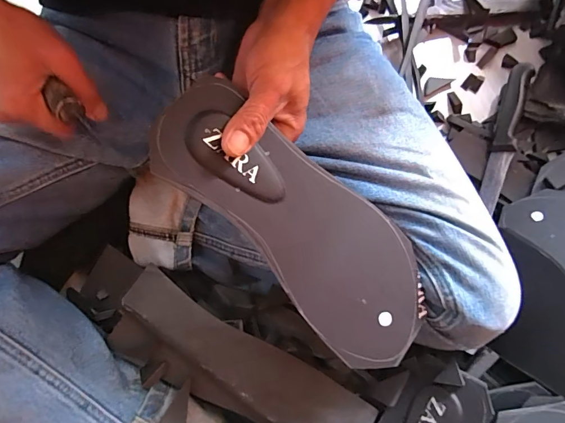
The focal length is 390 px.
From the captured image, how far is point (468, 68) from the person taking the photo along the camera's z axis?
0.52 meters

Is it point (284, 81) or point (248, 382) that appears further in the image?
point (248, 382)

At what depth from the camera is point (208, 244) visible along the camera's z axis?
0.41 m

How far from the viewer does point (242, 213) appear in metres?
0.27

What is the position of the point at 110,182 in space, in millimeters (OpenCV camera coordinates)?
(-172, -29, 385)

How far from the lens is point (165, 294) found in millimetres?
368

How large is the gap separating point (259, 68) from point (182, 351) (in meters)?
0.26

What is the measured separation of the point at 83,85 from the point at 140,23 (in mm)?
88

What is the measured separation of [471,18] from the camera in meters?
0.52

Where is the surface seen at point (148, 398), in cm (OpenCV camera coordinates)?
(-12.1, 16.9, 34.8)

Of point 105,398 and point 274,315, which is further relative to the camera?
point 274,315

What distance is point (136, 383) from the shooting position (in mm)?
358

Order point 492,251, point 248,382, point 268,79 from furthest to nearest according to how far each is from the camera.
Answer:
point 248,382 → point 492,251 → point 268,79

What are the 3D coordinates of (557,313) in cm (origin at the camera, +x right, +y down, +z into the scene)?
(24.3, 9.0, 34.0)

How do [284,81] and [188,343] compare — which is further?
[188,343]

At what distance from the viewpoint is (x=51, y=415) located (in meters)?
0.32

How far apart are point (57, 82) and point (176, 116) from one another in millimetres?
105

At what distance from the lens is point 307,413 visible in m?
0.34

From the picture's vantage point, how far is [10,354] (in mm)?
315

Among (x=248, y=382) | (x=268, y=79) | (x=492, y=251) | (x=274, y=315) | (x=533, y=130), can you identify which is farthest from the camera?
(x=533, y=130)

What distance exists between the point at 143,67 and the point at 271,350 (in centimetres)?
28.7

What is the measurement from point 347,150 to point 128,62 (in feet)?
0.71

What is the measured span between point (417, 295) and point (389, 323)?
3.5cm
